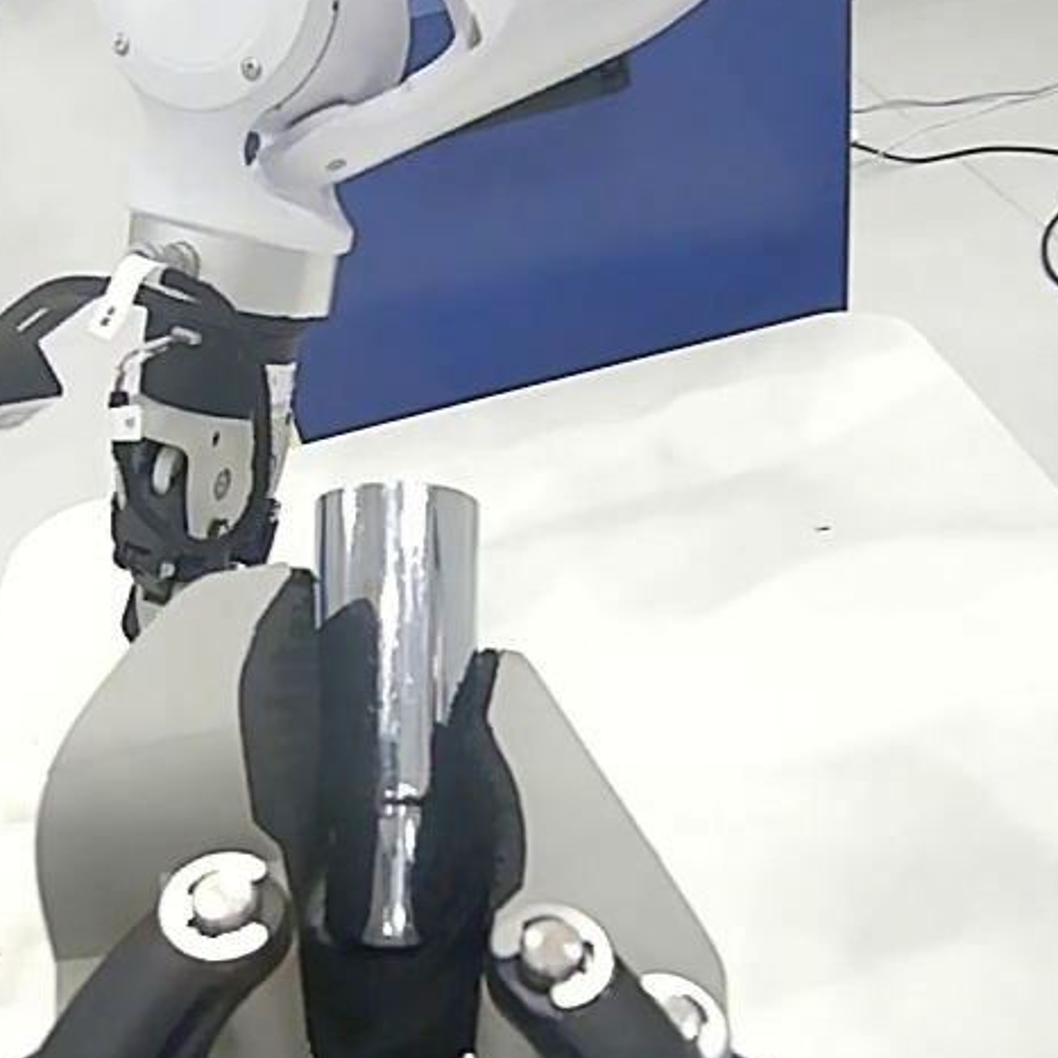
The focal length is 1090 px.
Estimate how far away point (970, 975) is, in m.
0.366
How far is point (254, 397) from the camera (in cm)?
38.6
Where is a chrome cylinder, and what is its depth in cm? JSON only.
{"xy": [390, 551], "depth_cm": 13.0}
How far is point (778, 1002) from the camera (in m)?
0.378
